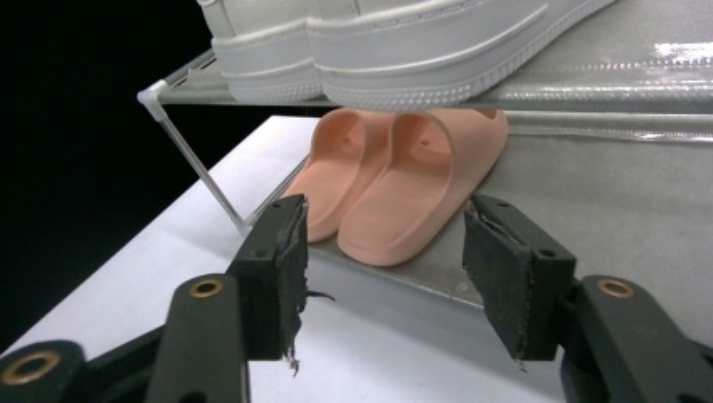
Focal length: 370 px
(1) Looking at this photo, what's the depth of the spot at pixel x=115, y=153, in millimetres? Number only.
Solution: 1029
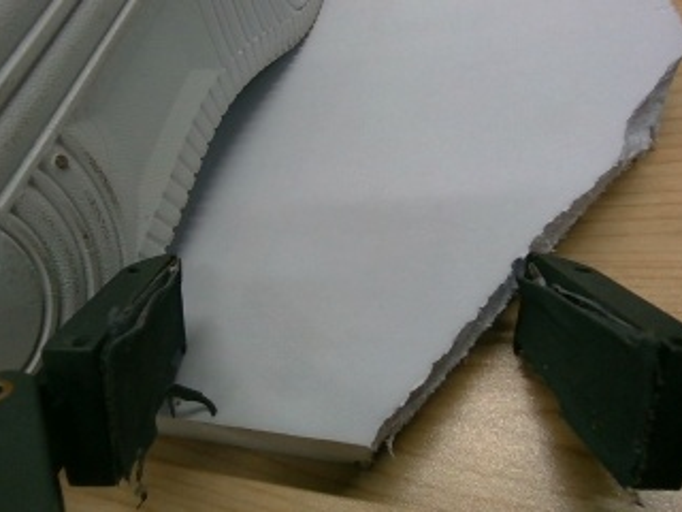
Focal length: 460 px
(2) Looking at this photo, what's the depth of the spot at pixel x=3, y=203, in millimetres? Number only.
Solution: 71
